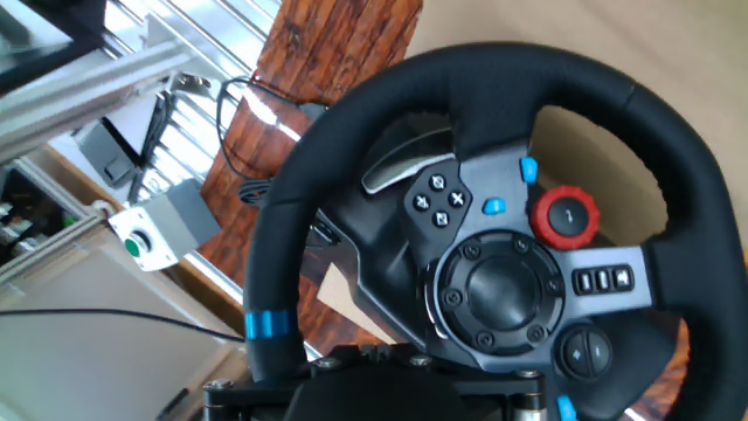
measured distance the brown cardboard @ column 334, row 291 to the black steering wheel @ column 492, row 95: 14 inches.
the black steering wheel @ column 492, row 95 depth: 11 inches.
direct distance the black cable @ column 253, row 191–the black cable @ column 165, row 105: 5 inches.
